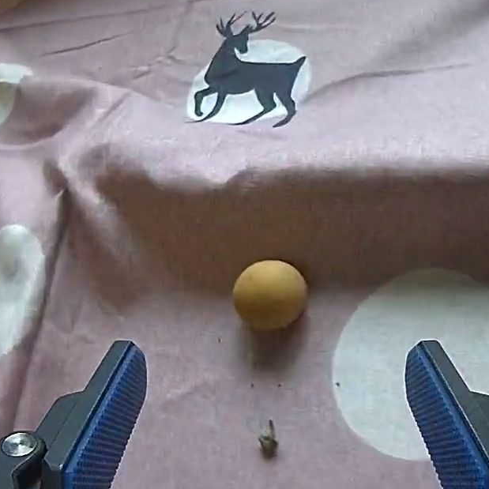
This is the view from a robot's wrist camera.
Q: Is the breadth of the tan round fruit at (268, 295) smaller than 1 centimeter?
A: no
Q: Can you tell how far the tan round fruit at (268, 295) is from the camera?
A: 17.1 centimeters
